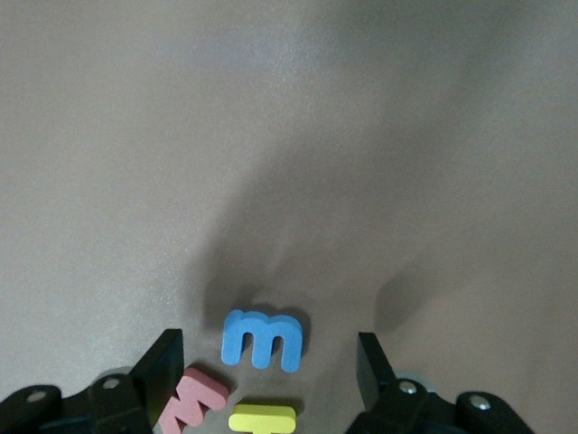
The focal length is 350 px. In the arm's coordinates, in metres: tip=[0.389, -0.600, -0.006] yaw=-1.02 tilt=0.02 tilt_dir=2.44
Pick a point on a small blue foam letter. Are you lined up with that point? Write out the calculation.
Small blue foam letter: pixel (262, 338)
Going straight down, the gripper lands at: (269, 353)
Gap right in the picture ~ -0.002 m
Gap up in the picture ~ 0.010 m
Picture right, in the arm's axes = (cos(yaw), sin(yaw)) = (cos(-1.02), sin(-1.02)) = (0.523, -0.852)
Picture up, in the arm's axes = (-sin(yaw), cos(yaw)) = (0.852, 0.523)
Move = gap right * picture right + gap up * picture up = -0.002 * (0.523, -0.852) + 0.010 * (0.852, 0.523) = (0.007, 0.007) m
New position = tip + move = (0.389, -0.600) + (0.007, 0.007) = (0.396, -0.593) m
Length of the move = sqrt(0.007**2 + 0.007**2) = 0.010 m
Lined up (within 0.02 m)? 0.010 < 0.02, so yes
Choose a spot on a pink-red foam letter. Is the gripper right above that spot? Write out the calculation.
Pink-red foam letter: pixel (194, 400)
Going straight down, the gripper lands at: (269, 353)
Gap right in the picture ~ -0.035 m
Gap up in the picture ~ -0.021 m
Picture right, in the arm's axes = (cos(yaw), sin(yaw)) = (cos(-1.02), sin(-1.02)) = (0.523, -0.852)
Picture up, in the arm's axes = (-sin(yaw), cos(yaw)) = (0.852, 0.523)
Move = gap right * picture right + gap up * picture up = -0.035 * (0.523, -0.852) + (-0.021) * (0.852, 0.523) = (-0.036, 0.019) m
New position = tip + move = (0.389, -0.600) + (-0.036, 0.019) = (0.353, -0.581) m
Length of the move = sqrt((-0.036)**2 + 0.019**2) = 0.041 m
Lined up (within 0.02 m)? 0.041 >= 0.02, so no
